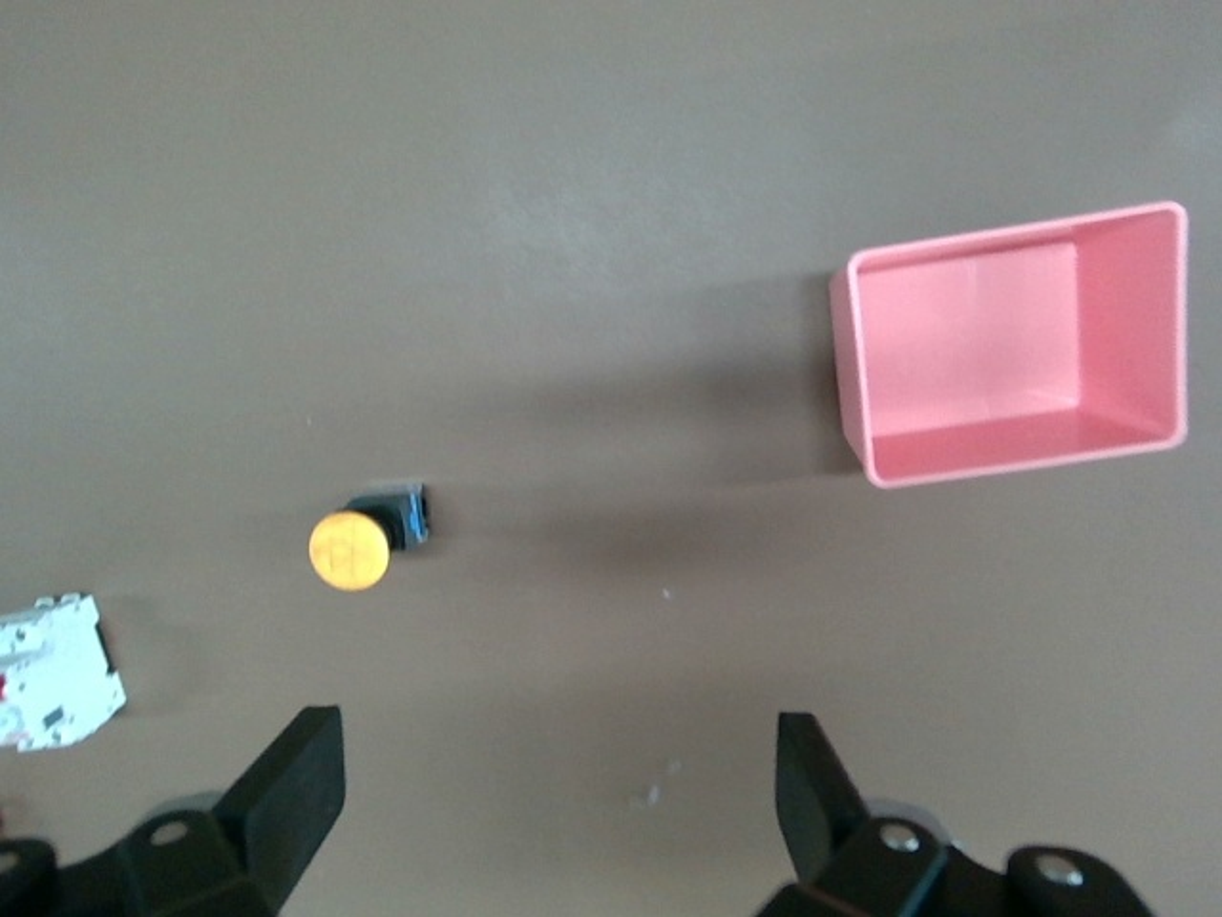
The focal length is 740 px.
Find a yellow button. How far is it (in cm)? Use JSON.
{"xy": [350, 545], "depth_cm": 35.4}
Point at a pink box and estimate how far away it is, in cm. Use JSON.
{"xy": [1016, 348], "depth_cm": 39.5}
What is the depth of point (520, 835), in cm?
47.8
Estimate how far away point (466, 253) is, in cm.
39.8
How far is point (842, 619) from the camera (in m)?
0.435
